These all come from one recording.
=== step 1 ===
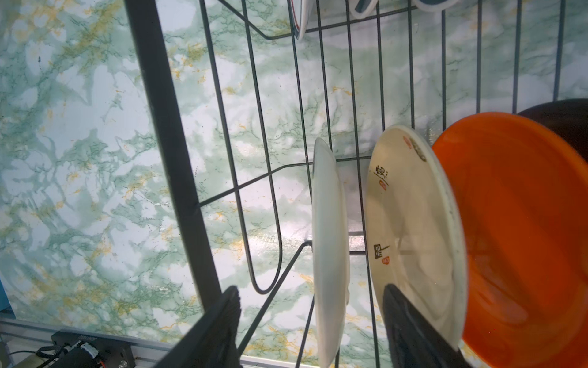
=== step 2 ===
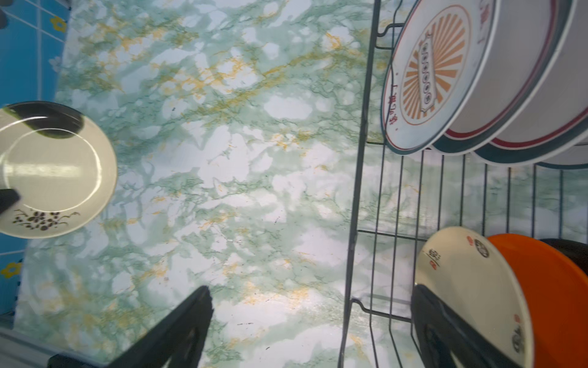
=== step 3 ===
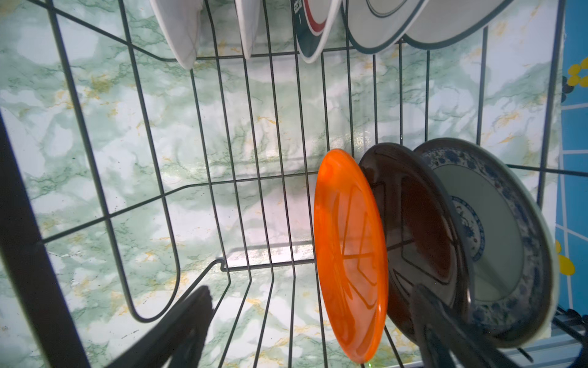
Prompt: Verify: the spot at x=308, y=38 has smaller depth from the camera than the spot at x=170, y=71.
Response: Yes.

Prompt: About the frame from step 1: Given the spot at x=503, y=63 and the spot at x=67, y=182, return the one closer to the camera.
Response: The spot at x=503, y=63.

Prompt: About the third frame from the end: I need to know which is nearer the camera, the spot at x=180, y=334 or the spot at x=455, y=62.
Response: The spot at x=455, y=62.

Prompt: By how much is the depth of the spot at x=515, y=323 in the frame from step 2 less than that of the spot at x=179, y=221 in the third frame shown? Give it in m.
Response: 0.094 m.

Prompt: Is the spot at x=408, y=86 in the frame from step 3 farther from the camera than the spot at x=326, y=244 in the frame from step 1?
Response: Yes.

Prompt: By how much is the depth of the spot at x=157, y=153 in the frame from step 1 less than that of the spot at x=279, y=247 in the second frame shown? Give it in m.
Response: 0.054 m.

